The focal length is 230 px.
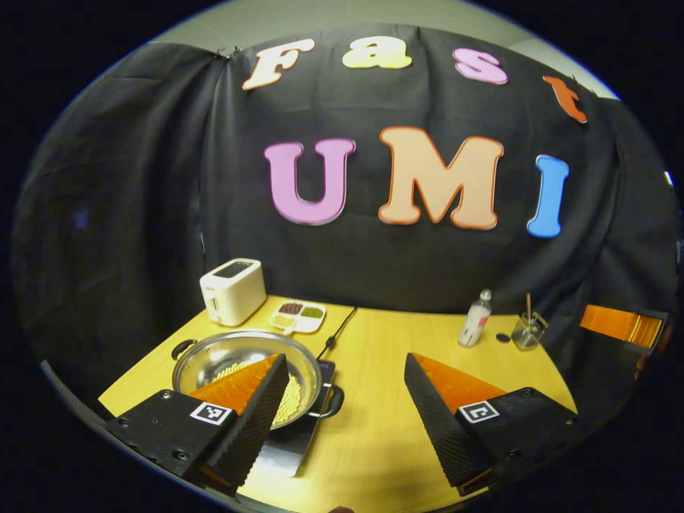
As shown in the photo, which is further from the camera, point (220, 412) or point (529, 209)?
point (529, 209)

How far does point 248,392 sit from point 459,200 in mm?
620

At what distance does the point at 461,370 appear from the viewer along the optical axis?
1.422 ft

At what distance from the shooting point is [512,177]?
461 millimetres

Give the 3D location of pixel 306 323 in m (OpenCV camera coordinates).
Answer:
(-0.104, 0.221, 0.636)

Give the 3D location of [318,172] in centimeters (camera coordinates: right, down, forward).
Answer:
(-6.9, -27.2, 60.9)

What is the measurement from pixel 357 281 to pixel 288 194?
37.2 centimetres

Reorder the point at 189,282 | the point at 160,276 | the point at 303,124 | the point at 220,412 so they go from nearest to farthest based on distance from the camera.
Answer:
the point at 220,412 < the point at 303,124 < the point at 160,276 < the point at 189,282

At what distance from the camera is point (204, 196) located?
0.743 m

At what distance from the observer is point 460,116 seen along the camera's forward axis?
17.63 inches

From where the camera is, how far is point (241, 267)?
2.174 feet

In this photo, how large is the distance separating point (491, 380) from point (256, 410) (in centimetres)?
55.6

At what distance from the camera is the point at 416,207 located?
0.569 meters

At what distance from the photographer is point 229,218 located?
2.425ft

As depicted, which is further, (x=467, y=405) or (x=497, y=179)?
(x=497, y=179)

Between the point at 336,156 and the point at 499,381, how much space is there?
78.8 centimetres

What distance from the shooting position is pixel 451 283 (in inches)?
24.74

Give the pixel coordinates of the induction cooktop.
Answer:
[295,445]
